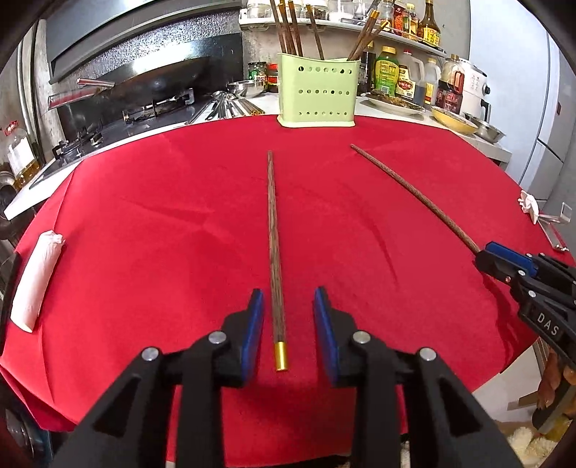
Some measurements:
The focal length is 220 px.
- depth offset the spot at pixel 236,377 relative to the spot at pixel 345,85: -10.1 in
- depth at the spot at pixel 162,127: 16.4 in
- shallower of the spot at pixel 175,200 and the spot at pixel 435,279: the spot at pixel 435,279
